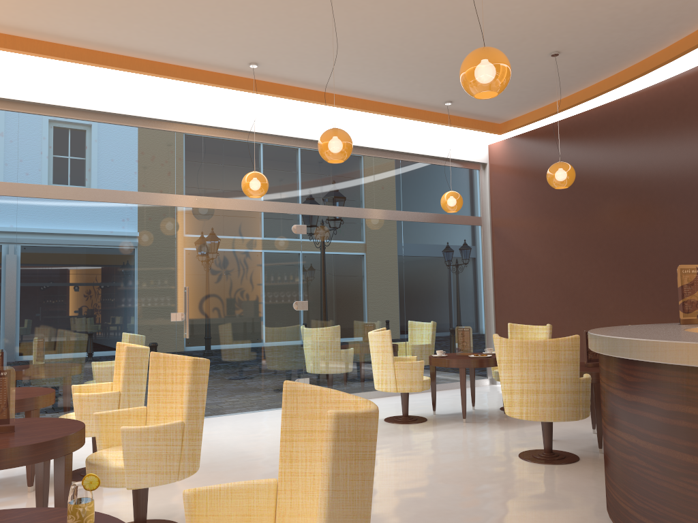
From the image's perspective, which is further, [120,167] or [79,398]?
[120,167]

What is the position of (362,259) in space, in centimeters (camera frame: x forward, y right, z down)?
(840, 18, -3)

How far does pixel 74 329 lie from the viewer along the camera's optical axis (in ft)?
21.2

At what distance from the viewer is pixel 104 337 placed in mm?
6622

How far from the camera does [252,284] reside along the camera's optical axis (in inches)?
297

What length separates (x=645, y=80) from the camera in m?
7.18

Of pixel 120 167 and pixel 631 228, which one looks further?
pixel 631 228

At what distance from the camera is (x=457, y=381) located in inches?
358

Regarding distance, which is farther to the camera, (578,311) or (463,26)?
(578,311)

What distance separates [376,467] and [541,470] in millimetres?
1262

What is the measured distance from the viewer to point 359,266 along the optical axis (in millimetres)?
8365

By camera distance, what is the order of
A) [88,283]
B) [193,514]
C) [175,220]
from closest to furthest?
[193,514], [88,283], [175,220]

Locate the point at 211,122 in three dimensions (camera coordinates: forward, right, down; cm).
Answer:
(734, -167, -169)

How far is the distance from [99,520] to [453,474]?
3268 millimetres

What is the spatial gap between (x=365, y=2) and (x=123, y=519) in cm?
454

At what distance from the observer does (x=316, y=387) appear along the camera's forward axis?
7.05 feet

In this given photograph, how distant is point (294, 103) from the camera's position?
7.73 metres

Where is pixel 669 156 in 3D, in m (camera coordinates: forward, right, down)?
(6.92, 3.66, -1.21)

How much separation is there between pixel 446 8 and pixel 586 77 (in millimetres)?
2696

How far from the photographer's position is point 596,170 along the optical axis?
7876 mm

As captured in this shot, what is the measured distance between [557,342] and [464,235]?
4.85 metres

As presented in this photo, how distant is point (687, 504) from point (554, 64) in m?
5.56

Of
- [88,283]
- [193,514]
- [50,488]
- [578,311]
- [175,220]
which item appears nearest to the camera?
[193,514]
